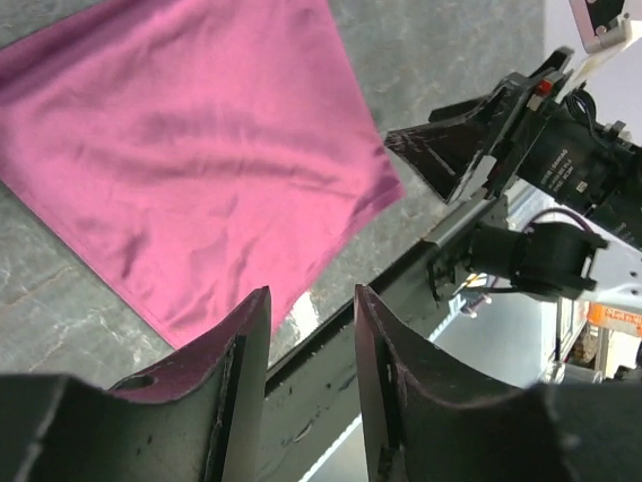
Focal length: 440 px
camera range to the surface at 3,63: 208 mm.
the surface at 261,233 or the surface at 596,325 farther away: The surface at 596,325.
Distance (the surface at 350,291, the surface at 3,63): 322 mm.
depth order the surface at 27,20 vs the surface at 504,274 - farther: The surface at 504,274.
the surface at 603,336 z distance from camera: 1224 mm.
the surface at 596,325–the surface at 603,336 distance: 88 mm.
